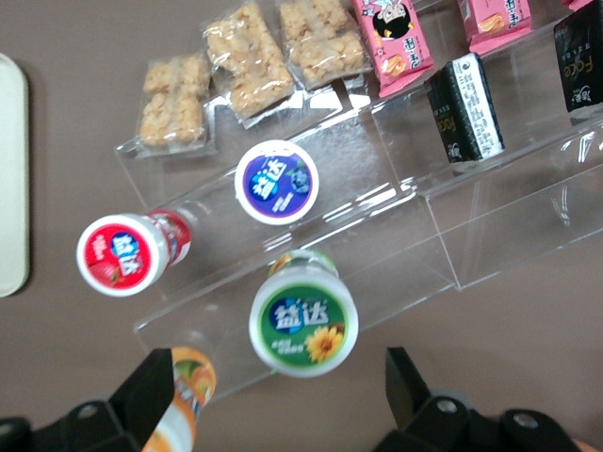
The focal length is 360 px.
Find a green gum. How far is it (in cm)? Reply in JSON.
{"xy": [303, 322], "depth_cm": 18.1}
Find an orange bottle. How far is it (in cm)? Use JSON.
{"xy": [181, 400], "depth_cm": 21.3}
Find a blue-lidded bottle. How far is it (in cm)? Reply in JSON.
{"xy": [276, 183], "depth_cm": 23.7}
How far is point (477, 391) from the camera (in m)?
0.43
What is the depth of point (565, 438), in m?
0.08
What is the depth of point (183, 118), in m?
0.34
